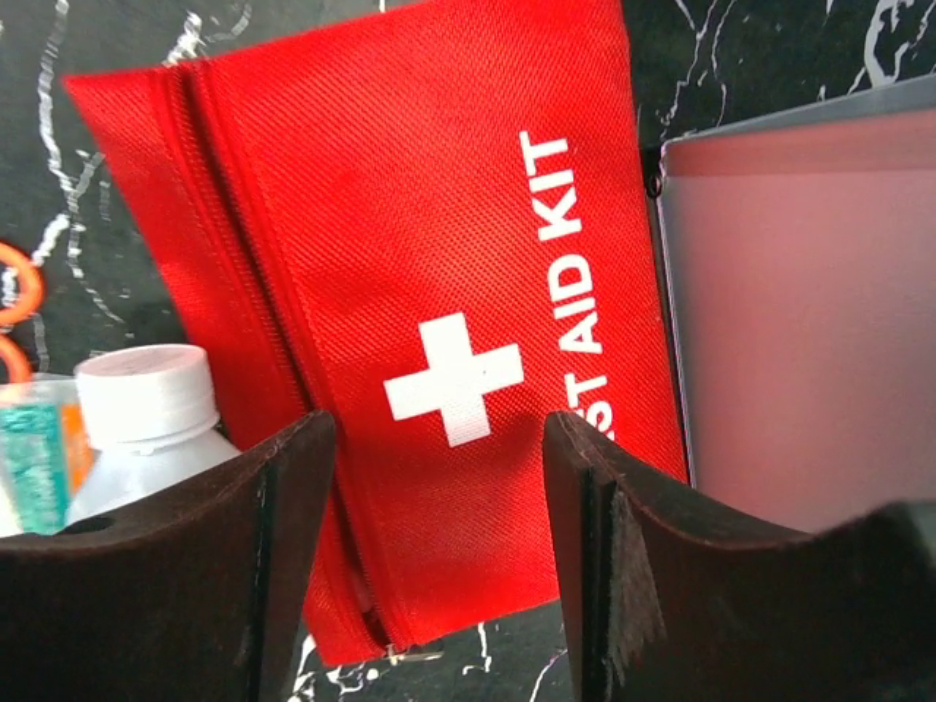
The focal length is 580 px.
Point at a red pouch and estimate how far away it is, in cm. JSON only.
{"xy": [388, 208], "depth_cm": 13.5}
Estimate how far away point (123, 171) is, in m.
0.135
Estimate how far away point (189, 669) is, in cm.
7.0
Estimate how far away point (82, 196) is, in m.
0.149
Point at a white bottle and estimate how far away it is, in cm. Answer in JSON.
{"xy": [144, 395], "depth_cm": 13.3}
